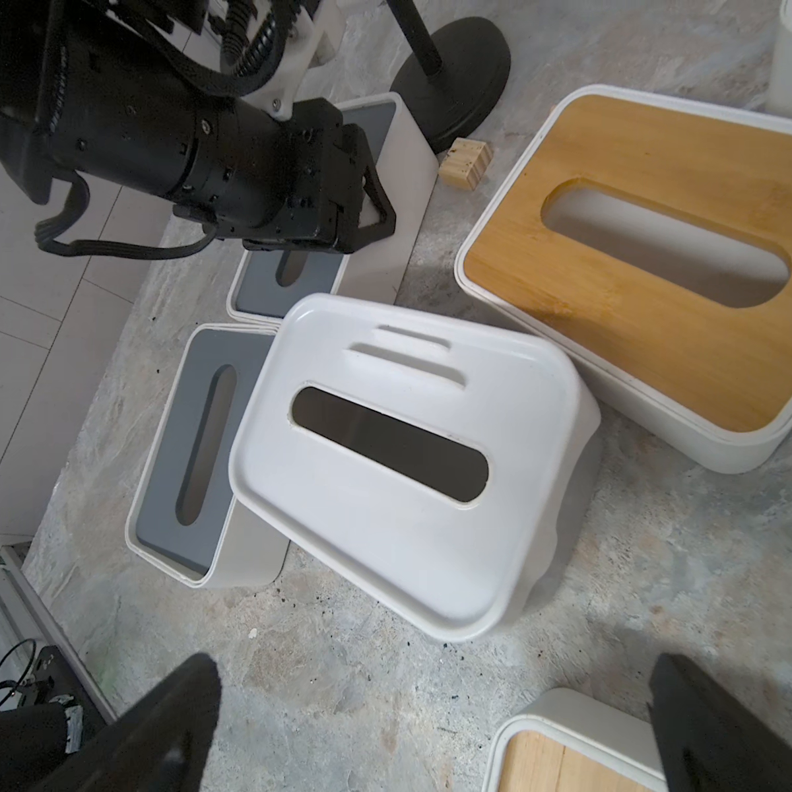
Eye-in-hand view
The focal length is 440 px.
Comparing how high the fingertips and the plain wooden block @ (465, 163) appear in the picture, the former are lower.
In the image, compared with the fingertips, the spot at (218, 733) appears lower.
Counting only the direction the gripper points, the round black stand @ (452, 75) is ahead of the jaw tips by 392 millimetres.
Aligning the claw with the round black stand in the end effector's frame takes 11 millimetres to the right and 163 millimetres up.
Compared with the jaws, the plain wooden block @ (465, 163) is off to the right.
